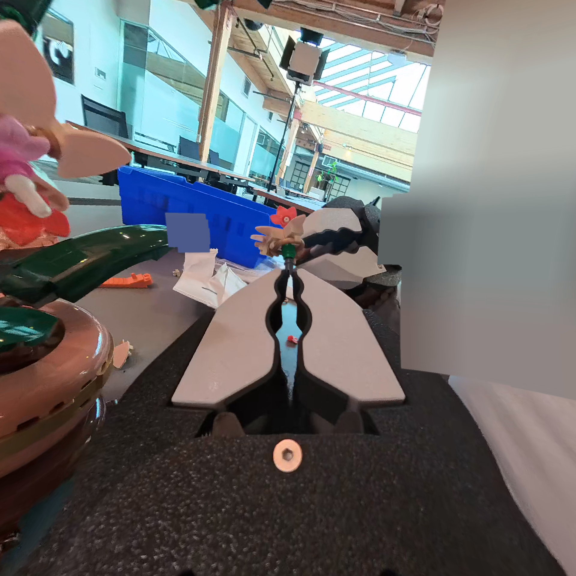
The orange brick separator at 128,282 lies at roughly 276 mm from the camera.
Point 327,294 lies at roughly 104 mm from the camera.
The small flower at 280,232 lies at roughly 134 mm from the camera.
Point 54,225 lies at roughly 134 mm from the camera.
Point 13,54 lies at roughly 64 mm from the camera.
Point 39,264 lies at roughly 101 mm from the camera.
